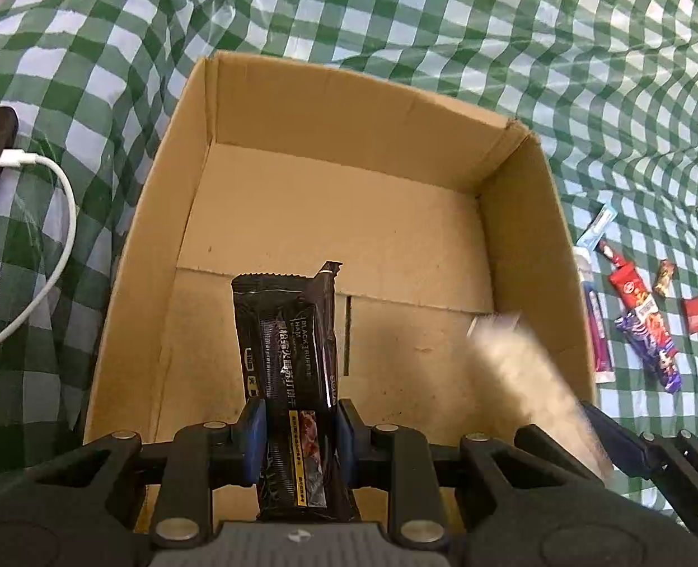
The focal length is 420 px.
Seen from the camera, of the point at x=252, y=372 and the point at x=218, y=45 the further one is the point at x=218, y=45.
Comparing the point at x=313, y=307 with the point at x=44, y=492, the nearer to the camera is the point at x=44, y=492.
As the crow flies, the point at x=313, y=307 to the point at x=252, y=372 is 3.1 cm.
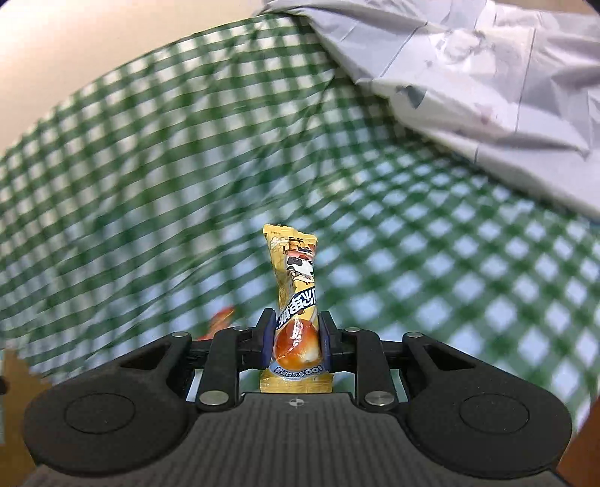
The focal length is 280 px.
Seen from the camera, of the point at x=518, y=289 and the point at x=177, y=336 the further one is the point at x=518, y=289.
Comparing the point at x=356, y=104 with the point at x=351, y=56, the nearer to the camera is the point at x=351, y=56.
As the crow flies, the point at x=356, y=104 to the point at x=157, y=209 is 48.9 cm.
